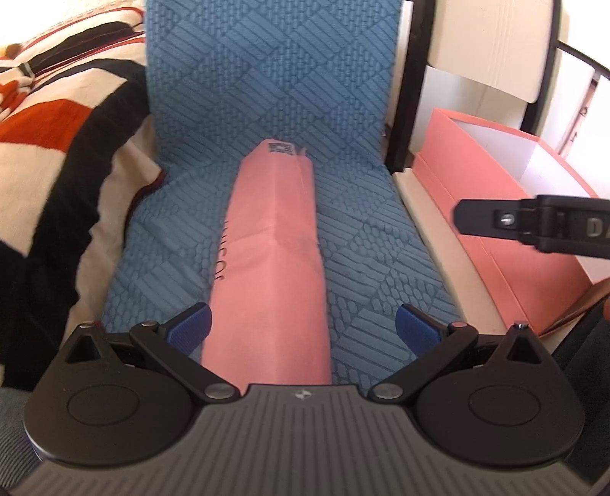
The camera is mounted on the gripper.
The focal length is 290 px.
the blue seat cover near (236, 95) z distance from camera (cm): 37
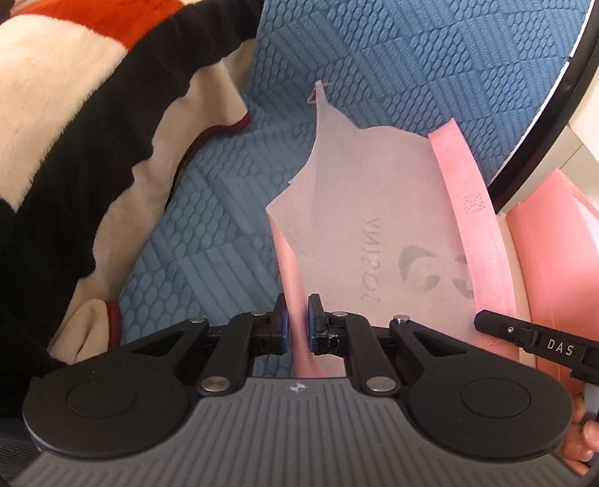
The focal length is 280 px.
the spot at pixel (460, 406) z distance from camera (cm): 5
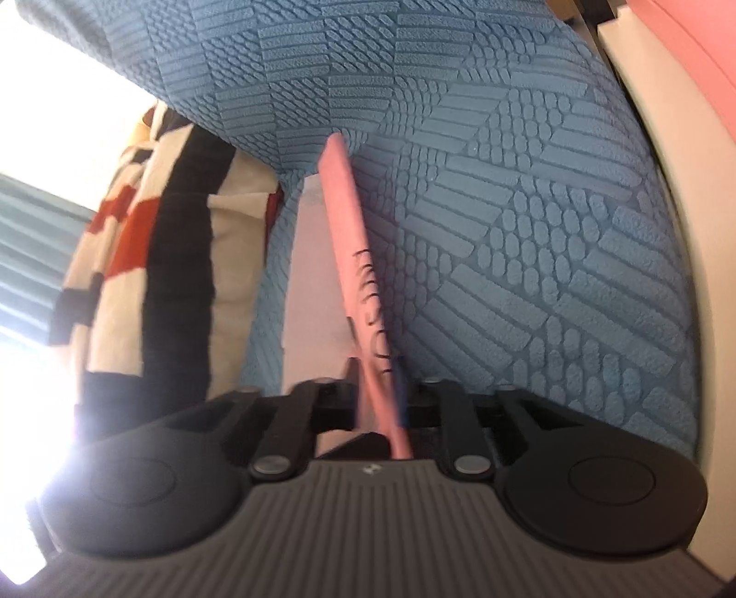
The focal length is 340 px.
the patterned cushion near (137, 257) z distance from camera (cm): 31
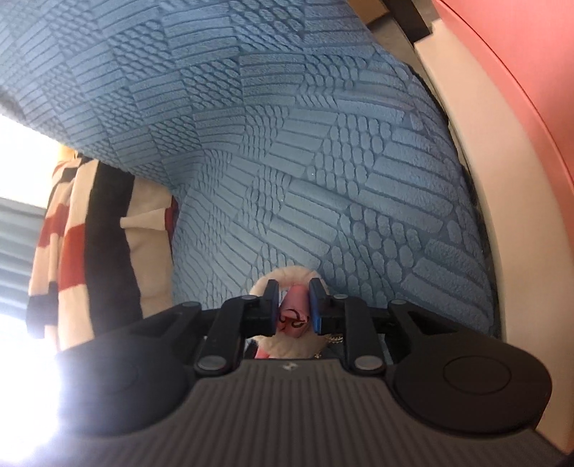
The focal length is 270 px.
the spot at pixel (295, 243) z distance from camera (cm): 20
